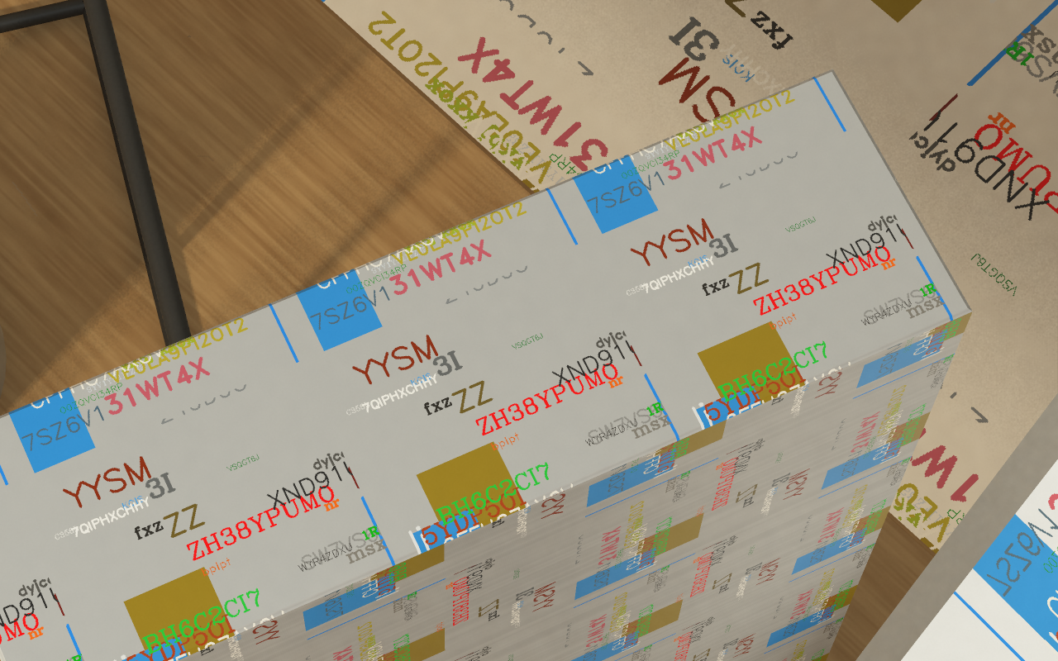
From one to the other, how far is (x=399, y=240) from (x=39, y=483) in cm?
34.2

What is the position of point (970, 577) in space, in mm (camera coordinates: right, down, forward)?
(104, 58, 678)

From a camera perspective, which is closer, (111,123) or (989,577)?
(989,577)

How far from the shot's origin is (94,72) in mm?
879

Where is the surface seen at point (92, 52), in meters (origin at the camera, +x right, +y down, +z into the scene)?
(-0.132, -0.084, 0.877)

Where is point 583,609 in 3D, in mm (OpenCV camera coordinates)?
(11, 58, 606)

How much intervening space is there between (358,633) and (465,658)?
2.15 inches

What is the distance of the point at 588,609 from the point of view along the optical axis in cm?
60.8

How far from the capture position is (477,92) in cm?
175.7

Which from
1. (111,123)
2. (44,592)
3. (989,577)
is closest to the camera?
(44,592)

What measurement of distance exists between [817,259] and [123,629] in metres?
0.15

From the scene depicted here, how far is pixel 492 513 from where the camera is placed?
1.726 ft

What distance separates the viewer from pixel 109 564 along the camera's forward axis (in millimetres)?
520

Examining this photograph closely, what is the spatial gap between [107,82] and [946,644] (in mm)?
239

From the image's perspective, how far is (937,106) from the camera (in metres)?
1.76

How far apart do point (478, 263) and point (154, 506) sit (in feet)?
0.25

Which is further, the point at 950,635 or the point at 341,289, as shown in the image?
the point at 950,635

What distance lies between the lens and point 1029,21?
5.859ft

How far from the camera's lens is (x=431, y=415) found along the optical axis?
1.749 feet

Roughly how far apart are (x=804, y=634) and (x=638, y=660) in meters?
0.07

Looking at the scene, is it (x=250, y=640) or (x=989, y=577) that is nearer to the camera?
(x=250, y=640)

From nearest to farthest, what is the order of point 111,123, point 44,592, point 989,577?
point 44,592, point 989,577, point 111,123

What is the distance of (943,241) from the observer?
1726mm
